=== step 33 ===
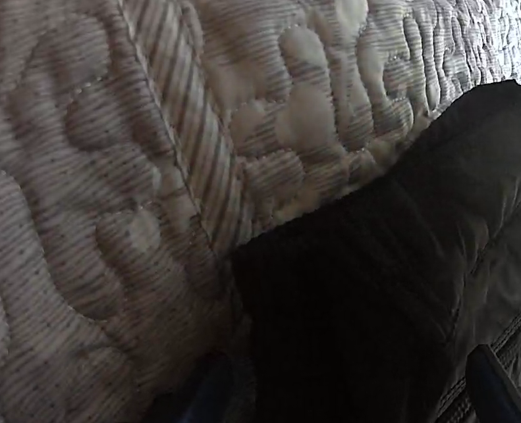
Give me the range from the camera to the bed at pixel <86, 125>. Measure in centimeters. 10.0 cm
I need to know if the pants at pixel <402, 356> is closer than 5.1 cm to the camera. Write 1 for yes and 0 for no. 0
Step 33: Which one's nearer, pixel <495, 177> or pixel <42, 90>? pixel <42, 90>
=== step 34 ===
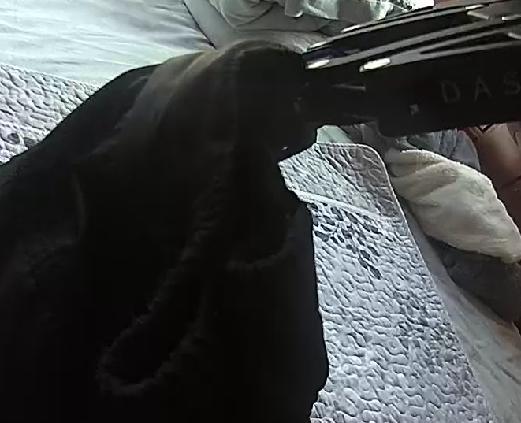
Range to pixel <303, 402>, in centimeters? 9.6 cm
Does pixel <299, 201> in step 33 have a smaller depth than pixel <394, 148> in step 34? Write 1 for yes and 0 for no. 1
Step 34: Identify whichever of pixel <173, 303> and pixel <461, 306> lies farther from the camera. pixel <461, 306>
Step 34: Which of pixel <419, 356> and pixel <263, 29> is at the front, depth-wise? pixel <419, 356>
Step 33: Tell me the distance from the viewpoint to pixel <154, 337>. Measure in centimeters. 11.0 cm
